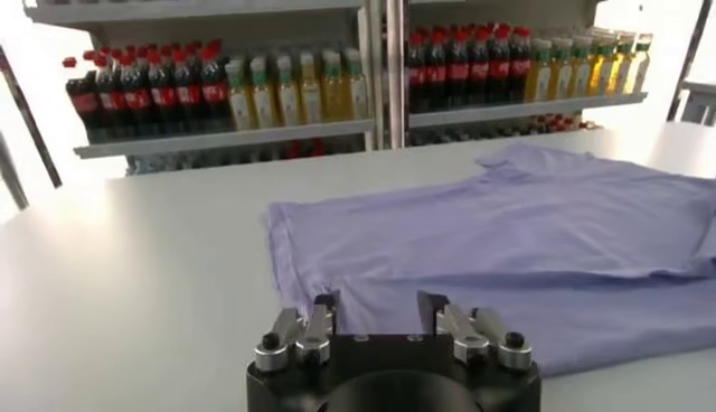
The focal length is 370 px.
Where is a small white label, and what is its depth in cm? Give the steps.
Location: (289, 99)
Opposite edges: (287, 87), (291, 126)
Span in pixels = √((291 - 287)² + (126 - 87)²) = 39 px
Real span ≈ 11.5 cm
Distance from the camera = focal length · real span / span in pixels = 370 · 11.5 / 39 = 109.1 cm
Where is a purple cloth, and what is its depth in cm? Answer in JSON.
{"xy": [567, 240], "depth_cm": 38.7}
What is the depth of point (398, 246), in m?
0.396
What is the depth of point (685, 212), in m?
0.423
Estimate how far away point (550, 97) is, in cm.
125.7
